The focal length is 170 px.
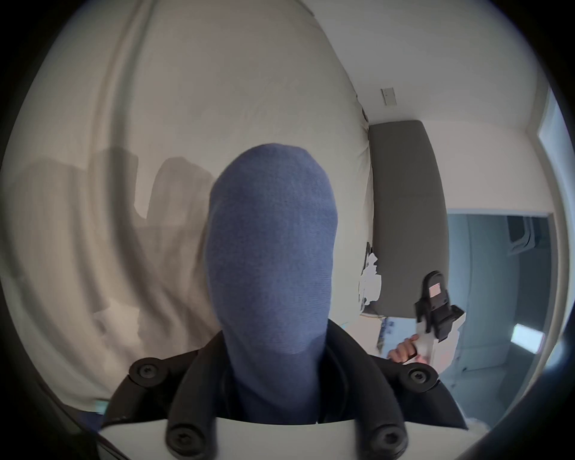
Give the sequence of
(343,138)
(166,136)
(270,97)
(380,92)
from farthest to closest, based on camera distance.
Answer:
(380,92) > (343,138) > (270,97) > (166,136)

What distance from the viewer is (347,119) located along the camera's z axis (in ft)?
2.04

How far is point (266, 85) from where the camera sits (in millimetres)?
220

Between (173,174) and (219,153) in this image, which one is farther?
(219,153)

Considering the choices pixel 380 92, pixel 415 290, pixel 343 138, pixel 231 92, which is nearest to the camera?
pixel 231 92

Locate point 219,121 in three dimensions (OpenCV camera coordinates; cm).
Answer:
(-8.1, -12.9, 16.4)

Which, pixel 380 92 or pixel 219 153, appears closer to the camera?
pixel 219 153

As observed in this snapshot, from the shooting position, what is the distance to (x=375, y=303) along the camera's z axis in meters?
0.85

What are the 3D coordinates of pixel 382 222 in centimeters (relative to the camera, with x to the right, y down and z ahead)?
(60.0, -5.6, 97.0)

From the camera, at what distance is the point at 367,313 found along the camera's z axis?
2.829 feet

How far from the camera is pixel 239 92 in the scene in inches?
7.02

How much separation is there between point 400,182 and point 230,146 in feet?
3.78

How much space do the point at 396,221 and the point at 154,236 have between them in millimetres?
1123

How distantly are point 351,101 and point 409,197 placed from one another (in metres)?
0.69

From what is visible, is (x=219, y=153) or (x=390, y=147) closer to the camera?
(x=219, y=153)

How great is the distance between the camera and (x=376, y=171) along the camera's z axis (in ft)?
3.53

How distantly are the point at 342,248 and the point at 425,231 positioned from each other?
68.7cm

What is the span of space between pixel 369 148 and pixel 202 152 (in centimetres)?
126.3

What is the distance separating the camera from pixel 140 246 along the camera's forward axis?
110 mm

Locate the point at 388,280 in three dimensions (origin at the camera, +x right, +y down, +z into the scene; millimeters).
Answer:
(585, 288, 855)

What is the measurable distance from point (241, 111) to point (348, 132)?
598 mm

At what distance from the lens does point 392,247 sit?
0.90 meters

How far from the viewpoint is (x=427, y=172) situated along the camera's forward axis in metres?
0.85
